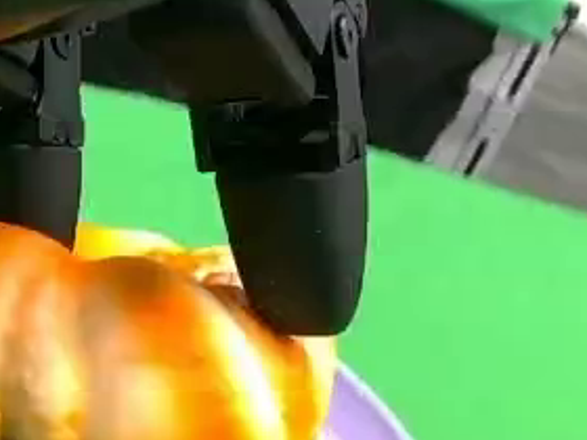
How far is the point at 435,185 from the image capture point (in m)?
0.515

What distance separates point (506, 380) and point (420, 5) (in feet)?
2.144

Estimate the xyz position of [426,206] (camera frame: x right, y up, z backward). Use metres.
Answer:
(0.076, 0.008, -0.482)

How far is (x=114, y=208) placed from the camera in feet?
1.148

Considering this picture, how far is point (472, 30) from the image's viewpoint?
0.952m

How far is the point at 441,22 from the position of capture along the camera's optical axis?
0.938m

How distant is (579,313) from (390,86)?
1.889 feet

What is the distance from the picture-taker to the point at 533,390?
34.9 centimetres

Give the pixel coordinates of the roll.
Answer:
(126, 378)

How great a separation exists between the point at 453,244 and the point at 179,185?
15.3cm

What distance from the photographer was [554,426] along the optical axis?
331 millimetres

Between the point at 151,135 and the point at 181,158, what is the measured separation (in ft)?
0.078

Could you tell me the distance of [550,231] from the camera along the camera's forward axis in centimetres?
52.0

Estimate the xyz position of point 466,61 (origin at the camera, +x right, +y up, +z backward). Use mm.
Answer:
(200, 186, -972)

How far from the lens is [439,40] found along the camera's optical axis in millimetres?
950
